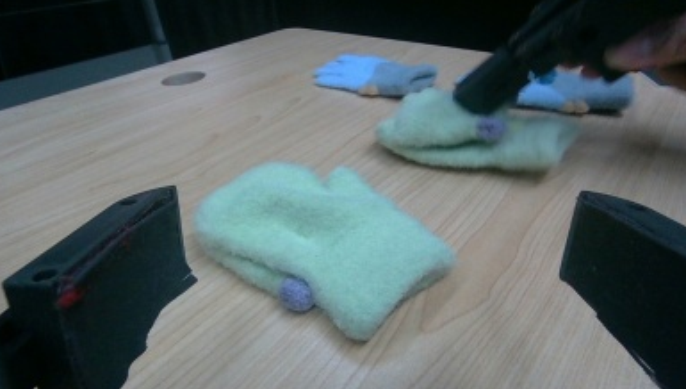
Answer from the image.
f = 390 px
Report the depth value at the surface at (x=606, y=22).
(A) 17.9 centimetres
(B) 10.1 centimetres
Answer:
A
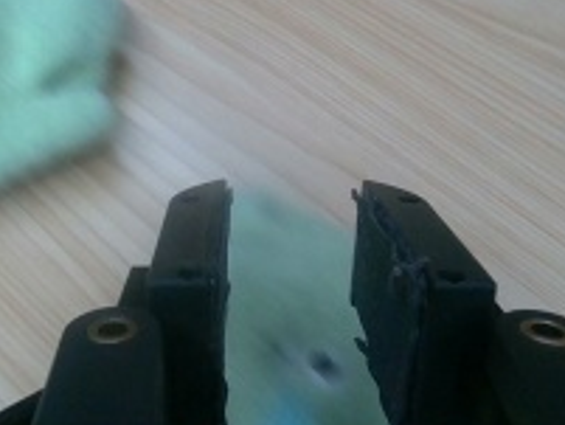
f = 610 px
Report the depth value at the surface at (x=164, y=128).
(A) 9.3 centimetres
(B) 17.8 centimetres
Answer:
B
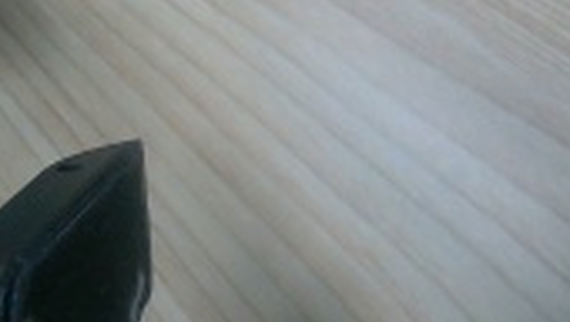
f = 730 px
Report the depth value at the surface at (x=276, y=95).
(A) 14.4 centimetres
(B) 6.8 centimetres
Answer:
A
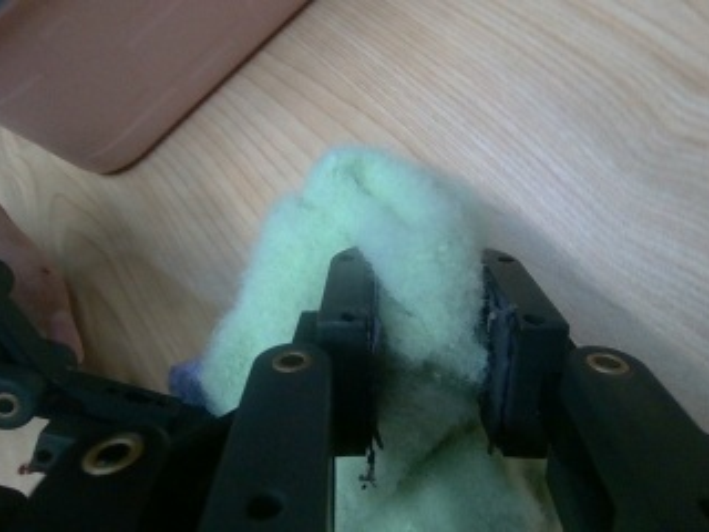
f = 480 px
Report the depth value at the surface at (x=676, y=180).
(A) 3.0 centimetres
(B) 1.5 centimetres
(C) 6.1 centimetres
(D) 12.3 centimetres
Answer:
D
